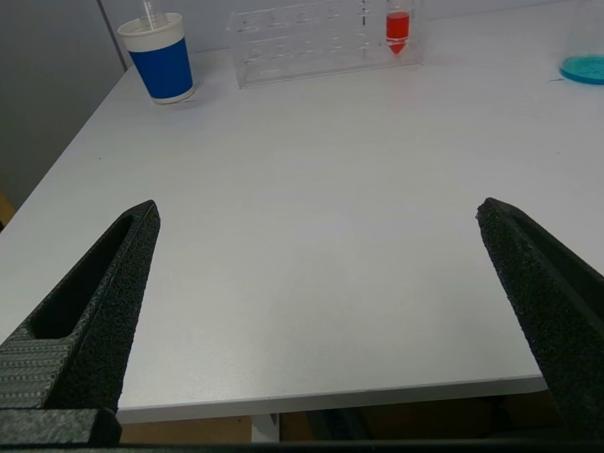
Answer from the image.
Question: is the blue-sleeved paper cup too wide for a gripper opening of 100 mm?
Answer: no

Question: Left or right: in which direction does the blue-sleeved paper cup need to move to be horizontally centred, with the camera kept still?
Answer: right

